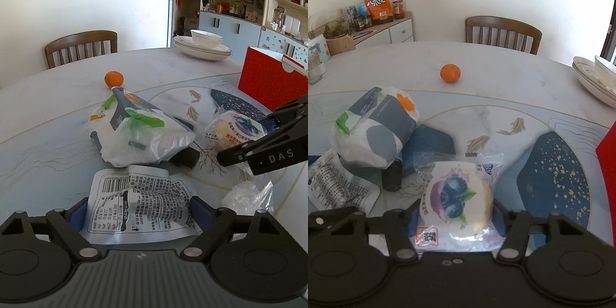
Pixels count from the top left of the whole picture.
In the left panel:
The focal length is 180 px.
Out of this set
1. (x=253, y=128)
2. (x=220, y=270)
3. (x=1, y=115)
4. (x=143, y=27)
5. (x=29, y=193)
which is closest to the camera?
(x=220, y=270)

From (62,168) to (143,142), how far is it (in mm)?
111

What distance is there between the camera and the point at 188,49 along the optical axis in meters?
0.478

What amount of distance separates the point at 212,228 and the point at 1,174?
0.246 m

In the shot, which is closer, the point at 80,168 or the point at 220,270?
the point at 220,270

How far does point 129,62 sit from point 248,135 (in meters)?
0.389

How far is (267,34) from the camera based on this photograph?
4.493 feet

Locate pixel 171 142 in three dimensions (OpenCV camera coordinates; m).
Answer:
(0.015, -0.009, 0.147)

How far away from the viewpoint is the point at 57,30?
762 mm

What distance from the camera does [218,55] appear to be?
46.4 cm

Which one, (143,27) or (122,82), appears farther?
(143,27)

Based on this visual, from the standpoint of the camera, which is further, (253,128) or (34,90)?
(34,90)

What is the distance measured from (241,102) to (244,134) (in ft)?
0.622

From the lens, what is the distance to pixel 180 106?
0.287 metres

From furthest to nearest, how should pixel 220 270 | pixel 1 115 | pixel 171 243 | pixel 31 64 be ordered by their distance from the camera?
pixel 31 64
pixel 1 115
pixel 171 243
pixel 220 270

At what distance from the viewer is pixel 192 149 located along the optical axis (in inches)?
7.28

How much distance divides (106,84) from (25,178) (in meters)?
0.247

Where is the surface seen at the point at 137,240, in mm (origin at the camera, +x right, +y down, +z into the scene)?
(-10, 58, 109)

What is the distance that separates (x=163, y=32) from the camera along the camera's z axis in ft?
3.883

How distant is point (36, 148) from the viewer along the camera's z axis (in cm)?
20.5

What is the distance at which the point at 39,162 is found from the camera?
189 millimetres

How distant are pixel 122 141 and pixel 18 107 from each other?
1.000 feet

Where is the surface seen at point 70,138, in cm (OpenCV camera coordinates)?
(-11.2, -2.1, 22.1)
